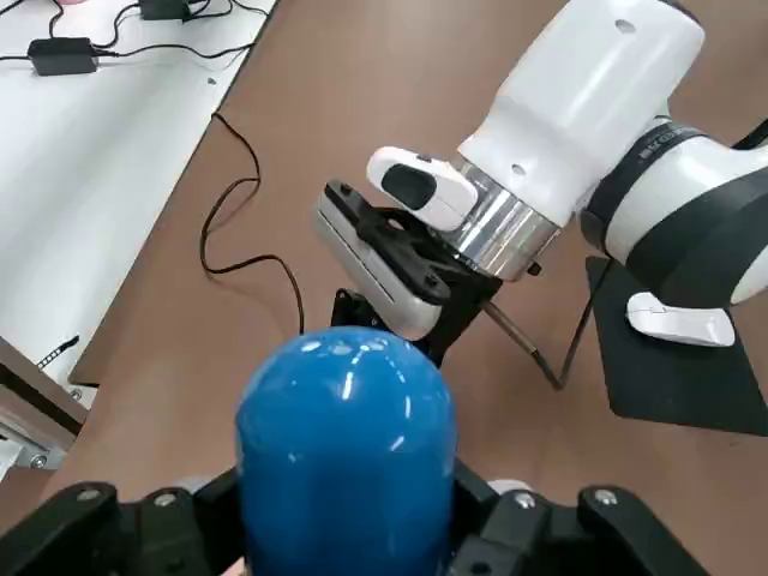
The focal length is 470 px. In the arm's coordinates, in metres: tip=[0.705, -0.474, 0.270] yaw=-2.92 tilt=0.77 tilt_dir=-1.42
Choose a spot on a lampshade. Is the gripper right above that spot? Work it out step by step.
Lampshade: pixel (346, 419)
Where the gripper would land: (361, 445)
Error right in the image ≈ -0.003 m
Error up in the image ≈ -0.012 m (measured parallel to the ground, though from here the point appears above the landing spot)
Image right, in the arm's axes = (cos(yaw), sin(yaw)) = (cos(-2.92), sin(-2.92)) = (-0.976, -0.220)
Image up, in the arm's axes = (-sin(yaw), cos(yaw)) = (0.220, -0.976)
Move = error right × image right + error up × image up = -0.003 × (-0.976, -0.220) + (-0.012) × (0.220, -0.976) = (0.000, 0.012) m
Goal = tip + move = (0.705, -0.474) + (0.000, 0.012) = (0.705, -0.462) m
Length of the move = √(0.000² + 0.012²) = 0.012 m
Lined up (within 0.02 m)? 0.012 < 0.02, so yes
